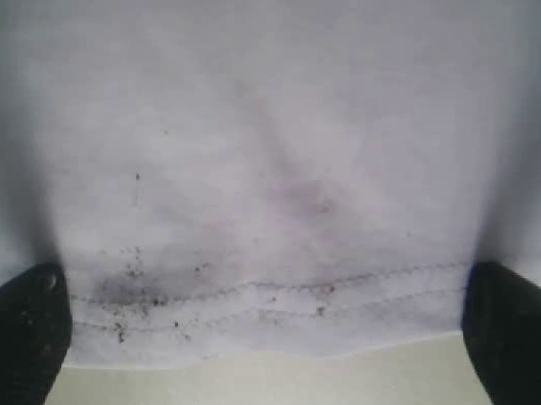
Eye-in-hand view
How far to the side of the end effector does the stitched hem near (x=267, y=308) lie?
0.1 cm left

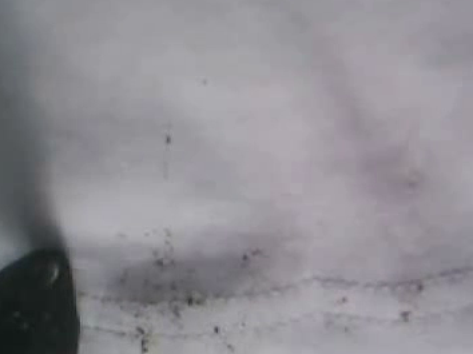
How far to the side of the end effector does the stitched hem near (x=334, y=315) lie?
0.1 cm left

